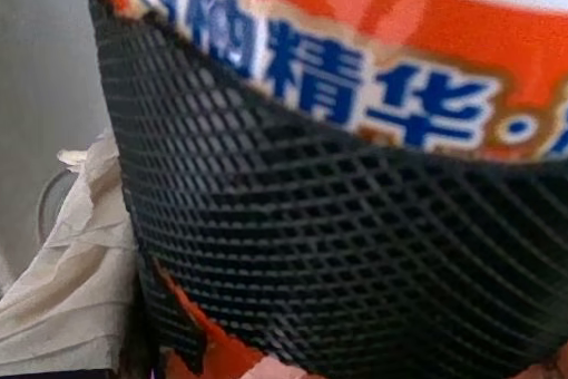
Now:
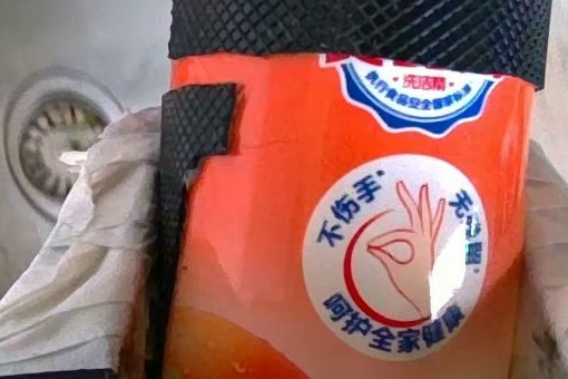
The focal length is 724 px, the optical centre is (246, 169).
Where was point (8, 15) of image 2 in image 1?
[20, 131]
